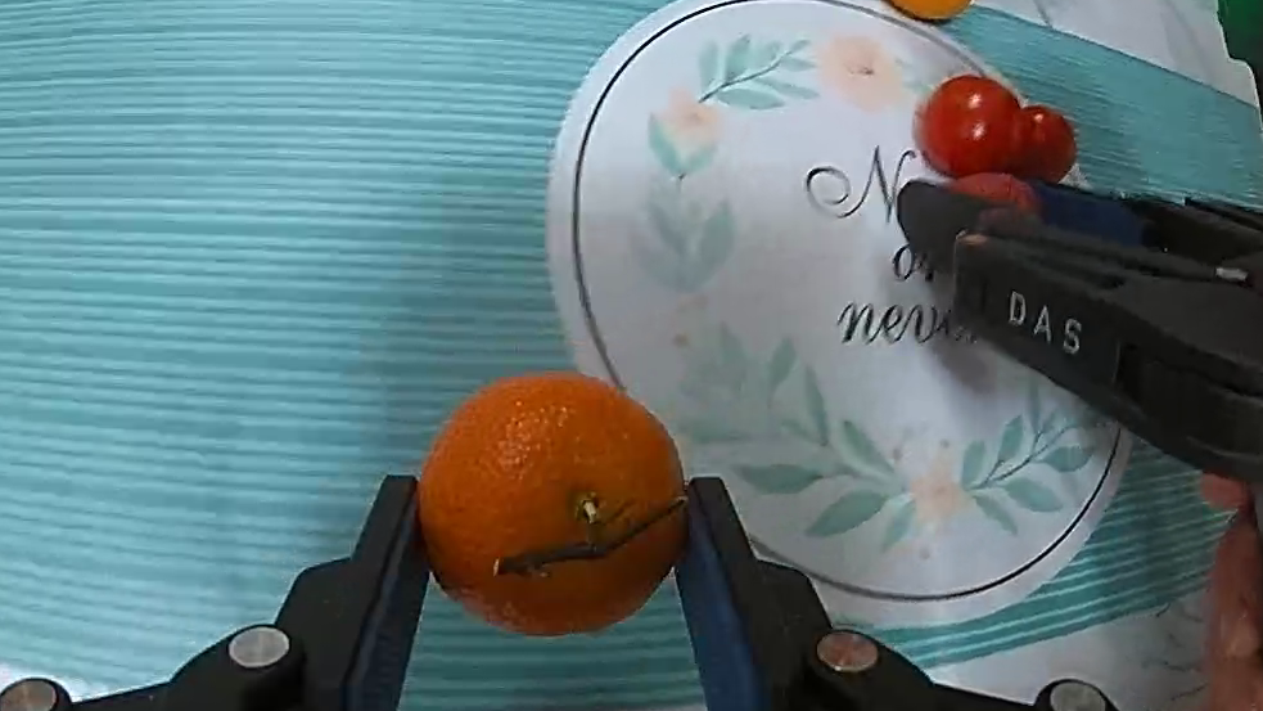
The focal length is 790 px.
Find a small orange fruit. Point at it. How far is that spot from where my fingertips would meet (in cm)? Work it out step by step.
Where the fingertips would meet: pixel (538, 508), depth ≈ 13.1 cm
Small orange fruit: pixel (547, 489), depth ≈ 10.1 cm
Ahead = object depth − fingertip depth = 10.1 − 13.1 = -3.0 cm
Right of the fingertips ≈ 0.1 cm
Down from the fingertips ≈ -1.0 cm
Straight-line distance = √(ahead² + right² + down²) = √((-3.0)² + 0.1² + (-1.0)²) = 3.2 cm
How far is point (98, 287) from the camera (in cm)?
17.2
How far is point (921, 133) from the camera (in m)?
0.22
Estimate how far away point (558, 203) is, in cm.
19.9
